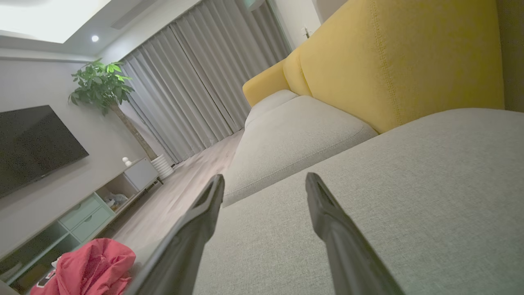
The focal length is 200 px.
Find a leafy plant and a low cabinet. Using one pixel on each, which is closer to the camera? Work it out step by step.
Leafy plant: pixel (102, 81), depth: about 272.4 cm
Low cabinet: pixel (102, 201), depth: about 209.0 cm
Compare the depths: 209.0 < 272.4
Closer to the camera: low cabinet
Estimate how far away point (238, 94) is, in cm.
356.9
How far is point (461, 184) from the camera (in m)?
0.231
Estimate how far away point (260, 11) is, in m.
3.105
